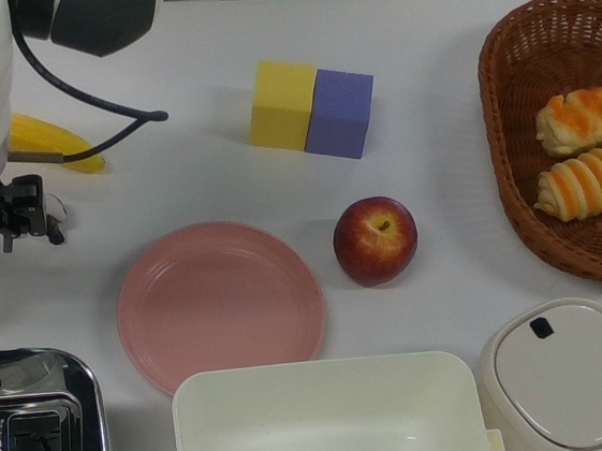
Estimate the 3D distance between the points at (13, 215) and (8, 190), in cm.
5.0
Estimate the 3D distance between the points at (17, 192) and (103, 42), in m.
0.172
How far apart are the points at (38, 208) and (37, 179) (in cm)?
2.2
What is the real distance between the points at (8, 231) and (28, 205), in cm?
5.4
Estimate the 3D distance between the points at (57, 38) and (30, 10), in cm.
3.1
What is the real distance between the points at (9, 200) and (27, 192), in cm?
1.6
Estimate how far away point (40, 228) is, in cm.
77.3
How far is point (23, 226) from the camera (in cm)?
77.8
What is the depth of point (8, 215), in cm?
78.0
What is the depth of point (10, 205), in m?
0.774
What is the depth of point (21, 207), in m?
0.740
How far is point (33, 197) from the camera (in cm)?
73.0
